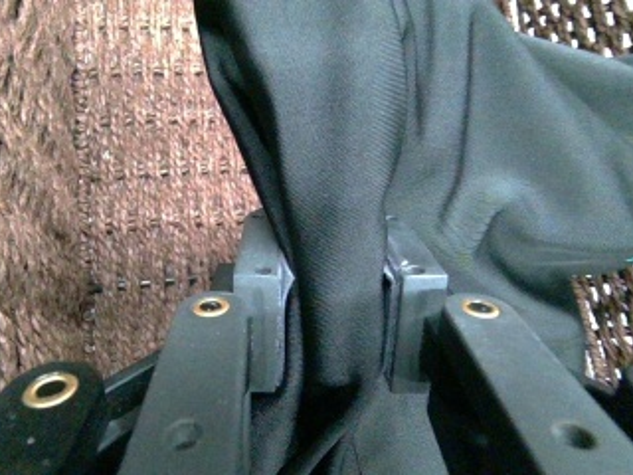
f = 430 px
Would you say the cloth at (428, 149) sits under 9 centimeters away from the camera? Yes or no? no
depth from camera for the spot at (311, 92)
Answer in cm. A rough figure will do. Approximately 8 centimeters.
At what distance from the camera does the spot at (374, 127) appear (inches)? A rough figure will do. It's roughly 3 inches from the lens.
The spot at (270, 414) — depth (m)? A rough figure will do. It's 0.08 meters away.
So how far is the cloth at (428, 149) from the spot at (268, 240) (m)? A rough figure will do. 0.06 meters
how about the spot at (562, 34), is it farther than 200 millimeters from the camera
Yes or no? yes
